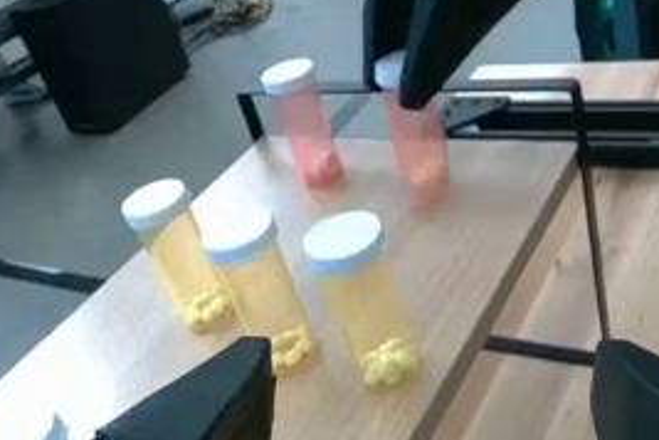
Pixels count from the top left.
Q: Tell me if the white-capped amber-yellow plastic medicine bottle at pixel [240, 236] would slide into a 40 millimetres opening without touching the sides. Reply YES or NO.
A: YES
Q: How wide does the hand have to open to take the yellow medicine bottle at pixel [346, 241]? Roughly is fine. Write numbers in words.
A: twenty-two millimetres
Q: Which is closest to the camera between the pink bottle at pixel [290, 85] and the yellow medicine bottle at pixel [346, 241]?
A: the yellow medicine bottle
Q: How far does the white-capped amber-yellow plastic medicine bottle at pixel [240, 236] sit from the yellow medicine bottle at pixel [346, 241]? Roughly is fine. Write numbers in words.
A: forty-two millimetres
